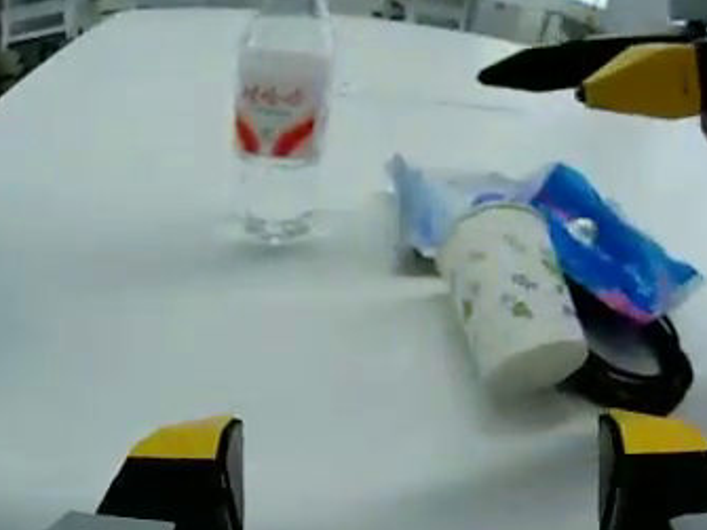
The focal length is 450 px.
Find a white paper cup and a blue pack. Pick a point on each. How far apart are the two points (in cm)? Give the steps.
White paper cup: at (497, 258), depth ≈ 21.2 cm
Blue pack: at (604, 254), depth ≈ 27.9 cm
Difference across the image ≈ 8.9 cm
Depth difference = 27.9 - 21.2 = 6.7 cm
Distance = √(difference across the image² + depth difference²) = √(8.9² + 6.7²) = 11.1 cm
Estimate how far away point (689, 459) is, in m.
0.072
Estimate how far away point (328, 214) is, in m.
0.316
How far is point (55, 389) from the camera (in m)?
0.155
